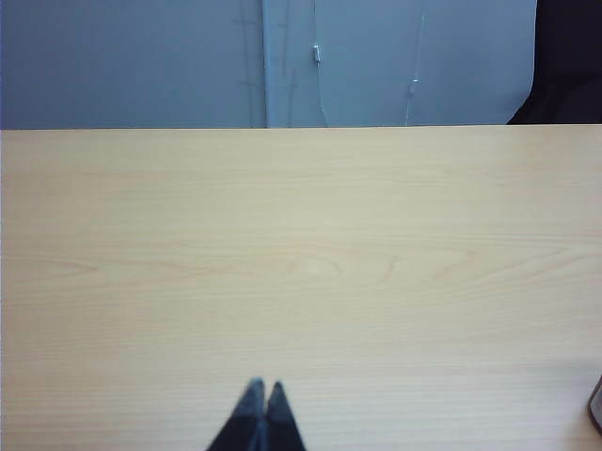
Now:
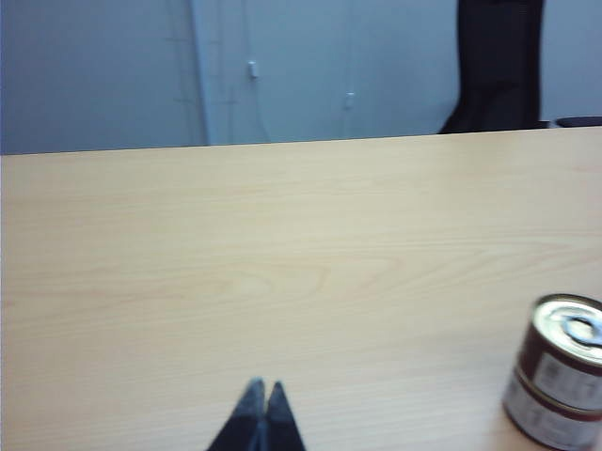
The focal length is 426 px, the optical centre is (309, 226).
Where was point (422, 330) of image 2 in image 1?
[498, 327]
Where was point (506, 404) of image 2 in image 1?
[592, 411]
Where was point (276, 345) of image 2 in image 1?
[344, 328]
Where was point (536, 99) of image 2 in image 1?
out of view
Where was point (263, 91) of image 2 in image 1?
[326, 76]
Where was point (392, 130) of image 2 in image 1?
[457, 119]
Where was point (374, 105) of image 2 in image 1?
[439, 93]
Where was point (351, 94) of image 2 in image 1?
[416, 81]
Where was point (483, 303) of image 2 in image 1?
[566, 304]
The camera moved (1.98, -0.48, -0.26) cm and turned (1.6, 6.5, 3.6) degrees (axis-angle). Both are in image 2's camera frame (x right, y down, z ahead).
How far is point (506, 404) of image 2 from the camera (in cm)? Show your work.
Same point in image 1: (592, 411)
Lens distortion: small
Corrected for the turn = (592, 411) rotated by (-1.6, -6.5, -3.6) degrees = (540, 397)
Disparity in x = 540 - 506 = 34 px
Pixels from centre = 540 - 309 = 231 px
Depth = (focal length * move right - pixels from centre * move ahead) / disparity = (426 * 1.98 - 231 * (-0.26)) / 34 = (843.48 - (-60.06)) / 34 = 903.54 / 34 = 26.6 cm
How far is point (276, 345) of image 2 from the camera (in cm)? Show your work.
Same point in image 1: (344, 328)
Lens distortion: small
Corrected for the turn = (344, 328) rotated by (-1.6, -6.5, -3.6) degrees = (302, 339)
Disparity in x = 302 - 276 = 26 px
Pixels from centre = 302 - 309 = -7 px
Depth = (focal length * move right - pixels from centre * move ahead) / disparity = (426 * 1.98 - (-7) * (-0.26)) / 26 = (843.48 - 1.82) / 26 = 841.66 / 26 = 32.4 cm
